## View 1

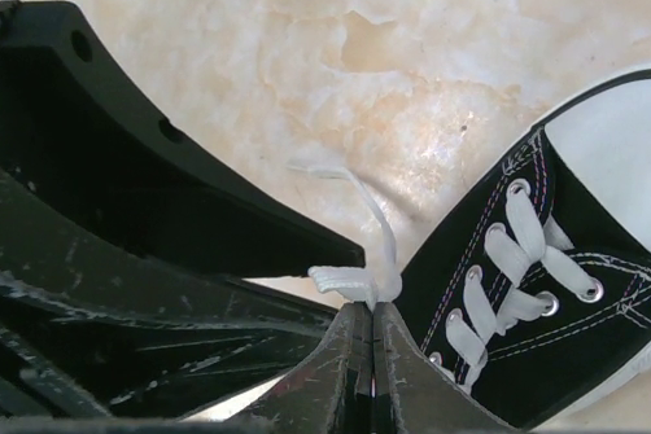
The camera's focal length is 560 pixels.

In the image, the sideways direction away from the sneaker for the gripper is left.
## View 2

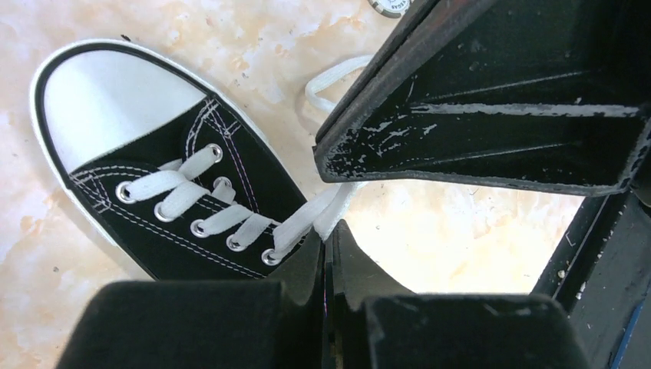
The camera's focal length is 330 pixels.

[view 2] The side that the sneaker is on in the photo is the left.
